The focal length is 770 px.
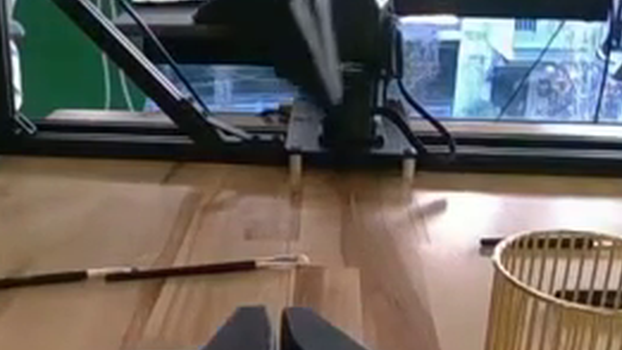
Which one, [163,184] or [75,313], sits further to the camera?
[163,184]

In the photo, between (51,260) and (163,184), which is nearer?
(51,260)

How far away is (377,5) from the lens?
710 millimetres

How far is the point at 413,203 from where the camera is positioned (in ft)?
2.239

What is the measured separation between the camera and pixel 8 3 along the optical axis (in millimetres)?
728

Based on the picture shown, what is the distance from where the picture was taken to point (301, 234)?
2.005 ft

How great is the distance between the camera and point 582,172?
2.533 feet

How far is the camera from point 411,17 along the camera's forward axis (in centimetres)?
118.5

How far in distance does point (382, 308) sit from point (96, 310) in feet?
0.602

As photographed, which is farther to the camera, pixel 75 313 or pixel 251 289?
pixel 251 289

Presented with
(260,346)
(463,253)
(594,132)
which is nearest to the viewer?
(260,346)

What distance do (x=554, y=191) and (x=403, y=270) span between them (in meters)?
0.225

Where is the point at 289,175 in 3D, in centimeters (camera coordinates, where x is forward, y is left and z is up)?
(73.7, 2.2, -0.1)

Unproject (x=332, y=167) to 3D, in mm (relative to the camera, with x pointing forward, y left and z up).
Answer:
(758, -18, 6)

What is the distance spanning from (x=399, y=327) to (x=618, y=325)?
19.4 cm

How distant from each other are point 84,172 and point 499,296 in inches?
19.74

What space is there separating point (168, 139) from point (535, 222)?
35.3 cm

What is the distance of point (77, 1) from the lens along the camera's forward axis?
719 millimetres

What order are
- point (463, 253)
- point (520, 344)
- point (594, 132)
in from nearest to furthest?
point (520, 344) → point (463, 253) → point (594, 132)

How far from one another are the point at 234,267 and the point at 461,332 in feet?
0.529

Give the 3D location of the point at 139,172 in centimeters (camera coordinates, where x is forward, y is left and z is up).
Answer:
(73.0, 16.5, 0.2)

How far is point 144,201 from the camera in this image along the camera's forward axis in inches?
26.12

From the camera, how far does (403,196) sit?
700mm
